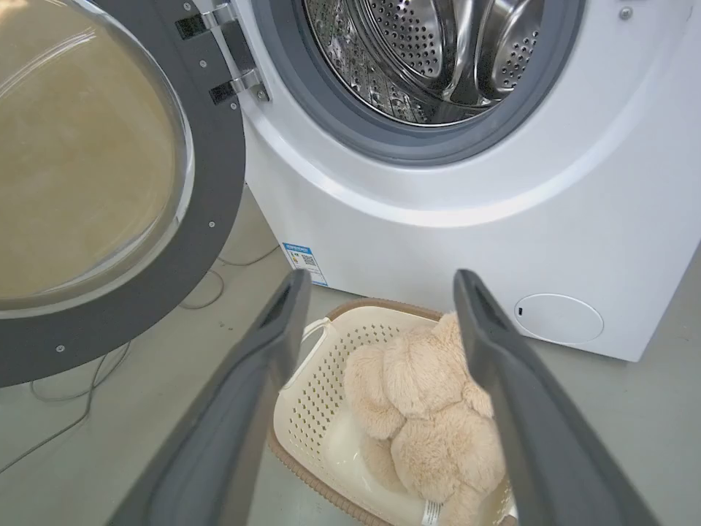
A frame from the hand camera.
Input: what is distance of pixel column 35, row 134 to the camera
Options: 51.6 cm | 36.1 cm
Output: 36.1 cm
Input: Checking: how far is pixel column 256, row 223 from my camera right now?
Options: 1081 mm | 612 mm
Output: 1081 mm
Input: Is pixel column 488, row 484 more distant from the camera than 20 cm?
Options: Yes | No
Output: Yes
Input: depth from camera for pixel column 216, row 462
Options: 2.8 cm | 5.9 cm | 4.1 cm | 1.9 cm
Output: 5.9 cm
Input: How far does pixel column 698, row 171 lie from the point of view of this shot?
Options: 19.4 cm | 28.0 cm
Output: 28.0 cm
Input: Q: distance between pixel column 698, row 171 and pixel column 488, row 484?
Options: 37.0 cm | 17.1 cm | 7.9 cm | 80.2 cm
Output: 37.0 cm
